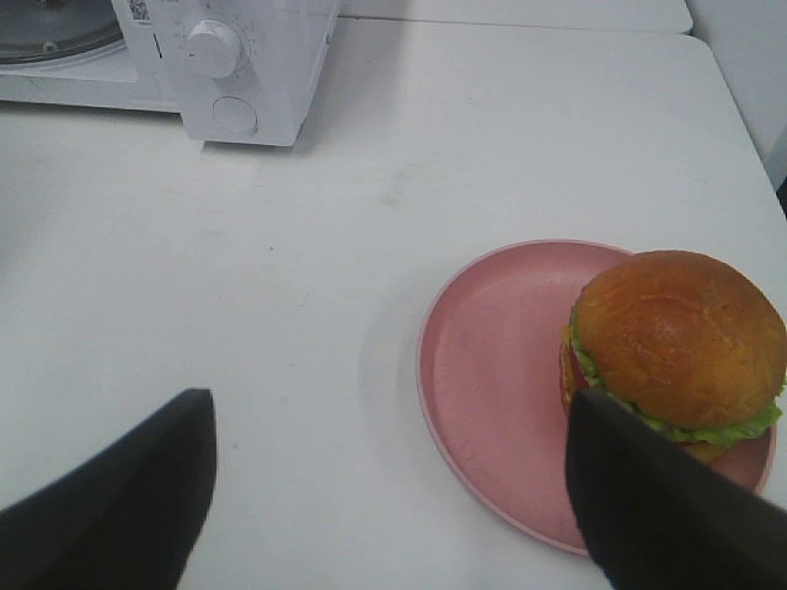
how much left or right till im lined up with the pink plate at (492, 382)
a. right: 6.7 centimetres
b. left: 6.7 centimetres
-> a
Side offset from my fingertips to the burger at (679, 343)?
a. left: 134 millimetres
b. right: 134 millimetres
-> b
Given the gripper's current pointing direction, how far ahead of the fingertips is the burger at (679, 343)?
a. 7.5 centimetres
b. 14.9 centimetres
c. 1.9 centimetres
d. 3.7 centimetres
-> b
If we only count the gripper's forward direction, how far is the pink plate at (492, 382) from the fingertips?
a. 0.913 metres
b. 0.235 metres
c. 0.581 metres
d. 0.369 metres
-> b
